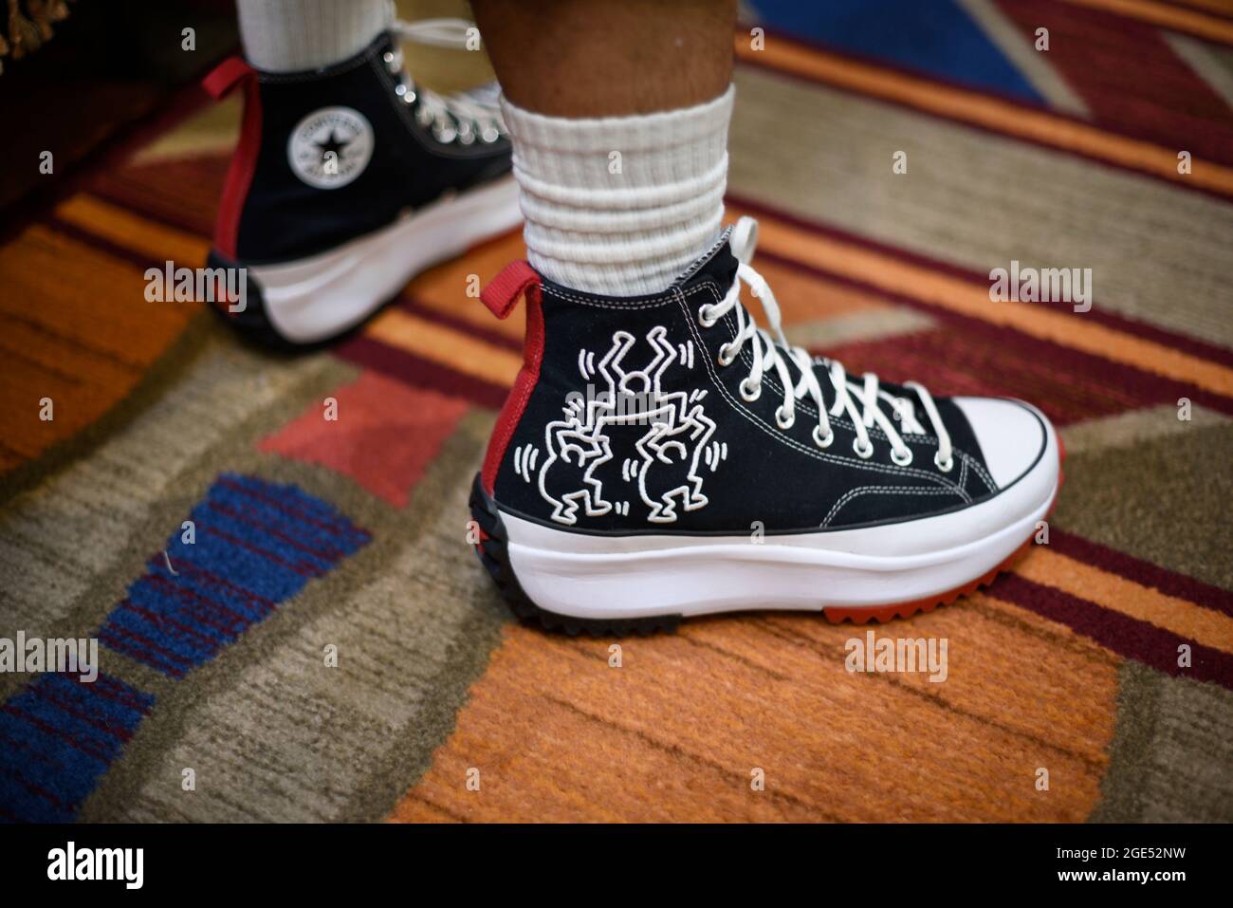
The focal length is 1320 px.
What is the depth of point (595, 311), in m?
0.649
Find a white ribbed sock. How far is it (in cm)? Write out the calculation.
Pixel: (620, 202)
Endpoints: (524, 213), (726, 173)
Apparent span = √((726 - 524)² + (213 - 173)²) = 206 px
True span ≈ 9.8 cm
Distance = focal length · true span / apparent span = 1320 · 9.8 / 206 = 62.8 cm
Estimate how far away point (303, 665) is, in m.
0.732
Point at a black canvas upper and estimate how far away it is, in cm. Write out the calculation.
Pixel: (734, 440)
Endpoints: (530, 397), (993, 492)
Apparent span = √((993 - 530)² + (492 - 397)²) = 473 px
True span ≈ 24.7 cm
Distance = focal length · true span / apparent span = 1320 · 24.7 / 473 = 68.9 cm
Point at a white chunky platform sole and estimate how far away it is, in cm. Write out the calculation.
Pixel: (763, 564)
Endpoints: (502, 583), (1030, 539)
Apparent span = √((1030 - 502)² + (583 - 539)²) = 530 px
True span ≈ 29.2 cm
Distance = focal length · true span / apparent span = 1320 · 29.2 / 530 = 72.7 cm
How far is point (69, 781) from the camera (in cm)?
67.8
